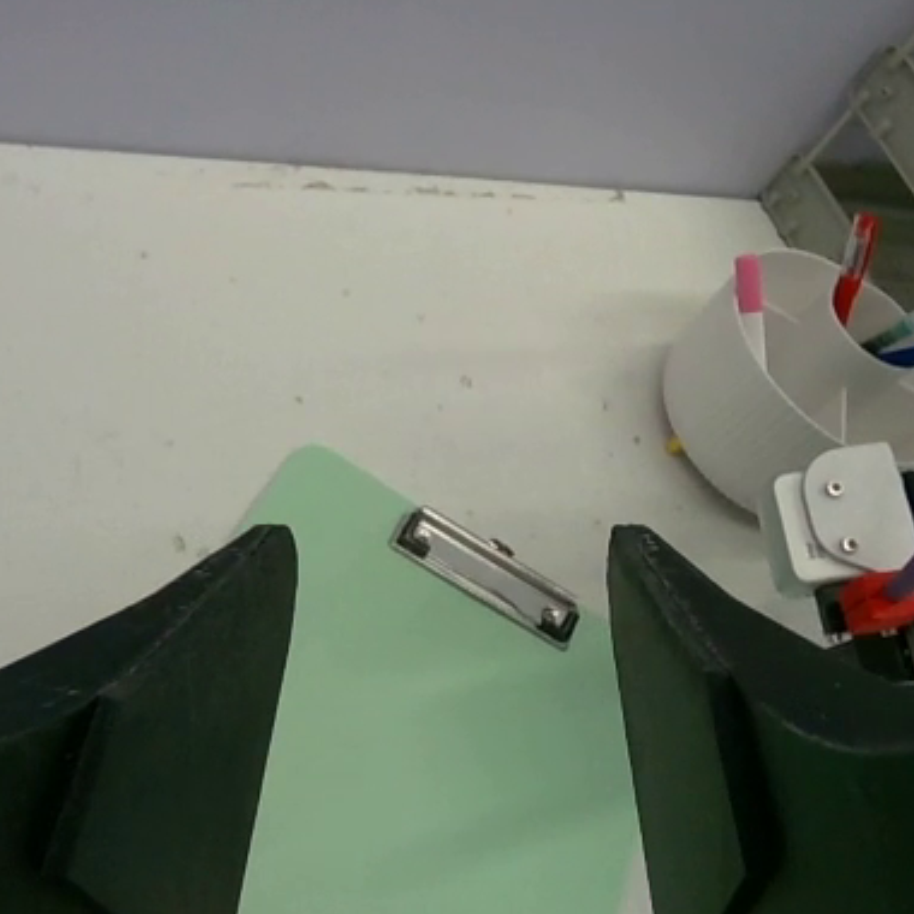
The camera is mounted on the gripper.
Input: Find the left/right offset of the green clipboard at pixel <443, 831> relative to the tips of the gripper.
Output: left: 11mm
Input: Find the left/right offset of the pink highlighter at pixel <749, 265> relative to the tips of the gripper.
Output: right: 145mm
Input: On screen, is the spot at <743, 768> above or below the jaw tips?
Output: below
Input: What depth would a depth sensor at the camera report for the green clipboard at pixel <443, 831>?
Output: 377mm
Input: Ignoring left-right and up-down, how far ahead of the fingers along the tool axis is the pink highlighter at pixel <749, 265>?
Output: 301mm
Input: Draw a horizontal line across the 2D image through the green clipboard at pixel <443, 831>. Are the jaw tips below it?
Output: no
